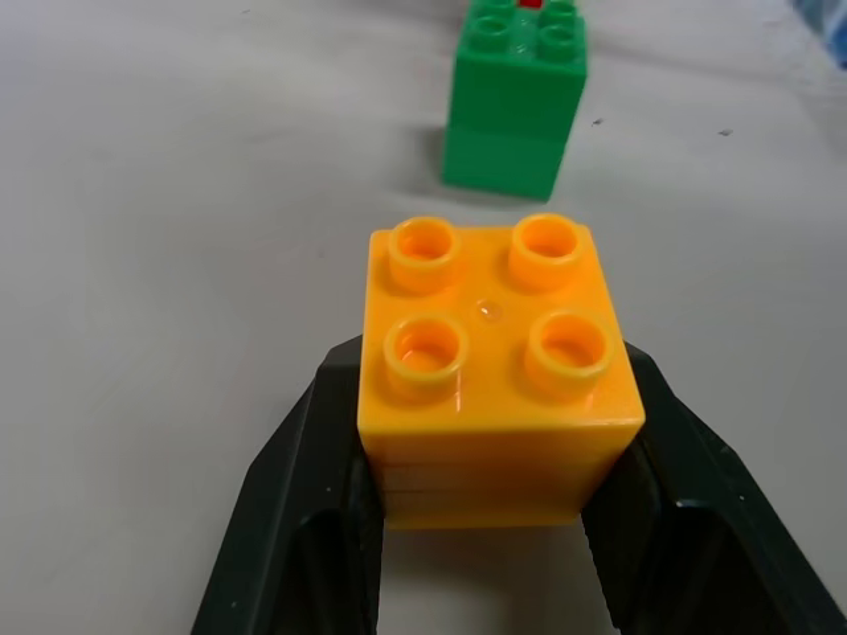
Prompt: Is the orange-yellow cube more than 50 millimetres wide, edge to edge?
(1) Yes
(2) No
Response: (2) No

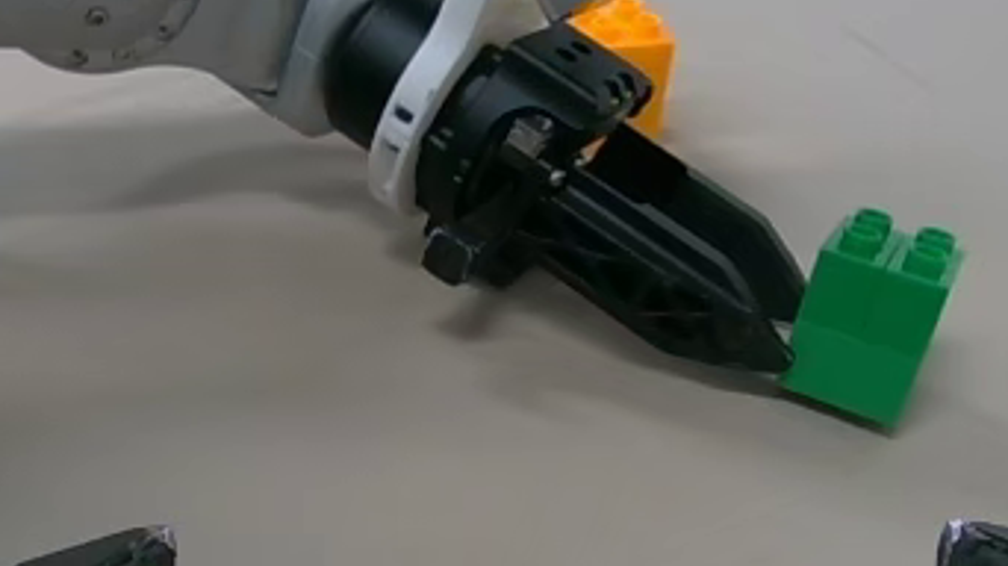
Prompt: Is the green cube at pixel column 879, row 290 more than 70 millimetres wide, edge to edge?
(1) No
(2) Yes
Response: (1) No

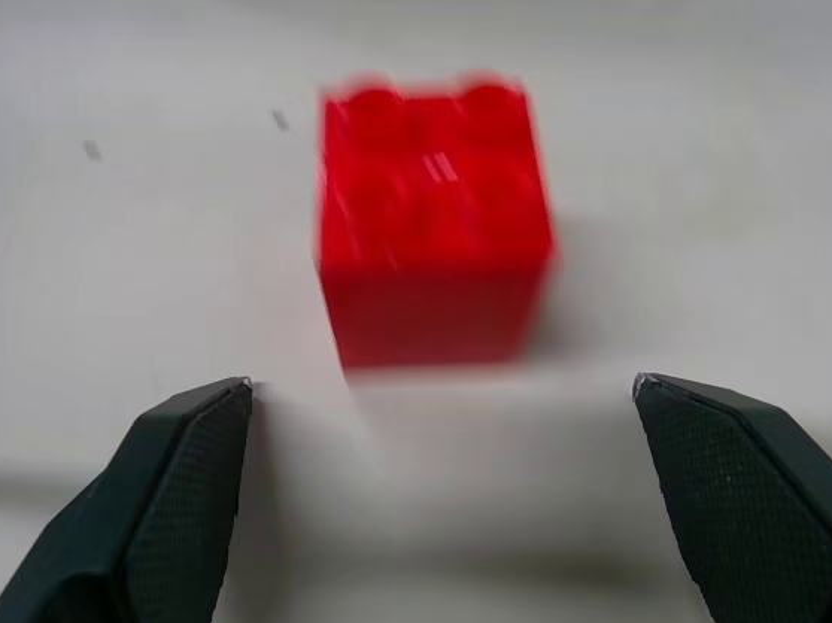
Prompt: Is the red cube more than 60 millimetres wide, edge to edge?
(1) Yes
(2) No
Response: (2) No

